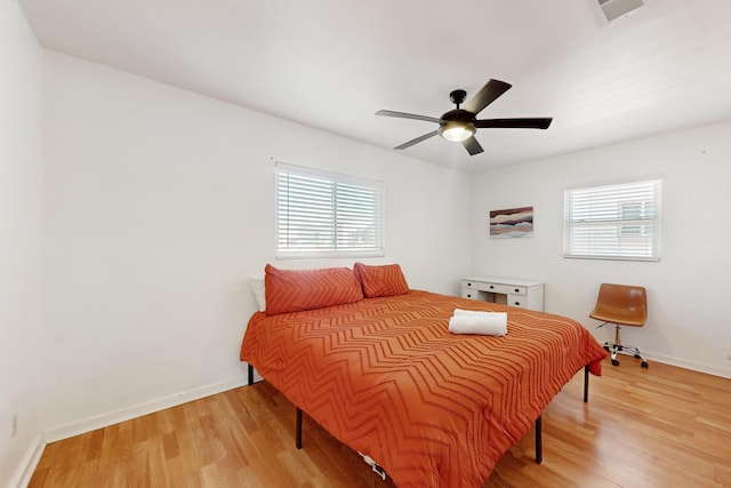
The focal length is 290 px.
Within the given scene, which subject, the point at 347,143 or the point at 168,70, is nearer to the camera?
the point at 168,70

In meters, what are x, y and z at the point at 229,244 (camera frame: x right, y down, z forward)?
(-1.19, 0.00, 2.56)

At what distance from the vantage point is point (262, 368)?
7.02ft

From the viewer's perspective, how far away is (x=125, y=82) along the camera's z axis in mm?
2105

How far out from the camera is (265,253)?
2.77 m

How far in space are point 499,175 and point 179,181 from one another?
419cm

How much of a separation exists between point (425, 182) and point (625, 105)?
2.21m

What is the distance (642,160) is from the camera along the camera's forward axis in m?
3.27

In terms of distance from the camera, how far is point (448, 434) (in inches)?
42.4

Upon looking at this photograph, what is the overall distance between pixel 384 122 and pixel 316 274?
1.62m

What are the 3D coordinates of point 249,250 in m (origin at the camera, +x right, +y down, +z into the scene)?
(-1.05, 0.06, 2.67)

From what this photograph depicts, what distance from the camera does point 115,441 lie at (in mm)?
1846

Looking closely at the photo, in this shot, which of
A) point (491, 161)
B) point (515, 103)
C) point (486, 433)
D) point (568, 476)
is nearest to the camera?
point (486, 433)

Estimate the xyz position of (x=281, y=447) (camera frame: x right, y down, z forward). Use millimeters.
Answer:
(-513, 1241, 1798)

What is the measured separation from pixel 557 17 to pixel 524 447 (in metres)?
2.46

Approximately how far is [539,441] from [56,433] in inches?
115

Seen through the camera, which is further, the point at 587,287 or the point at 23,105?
the point at 587,287

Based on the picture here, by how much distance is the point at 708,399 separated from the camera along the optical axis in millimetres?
2369

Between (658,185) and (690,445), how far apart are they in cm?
262

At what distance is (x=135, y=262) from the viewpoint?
84.0 inches

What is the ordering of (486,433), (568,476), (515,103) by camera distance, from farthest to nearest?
(515,103) > (568,476) > (486,433)

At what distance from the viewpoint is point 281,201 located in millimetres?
2877
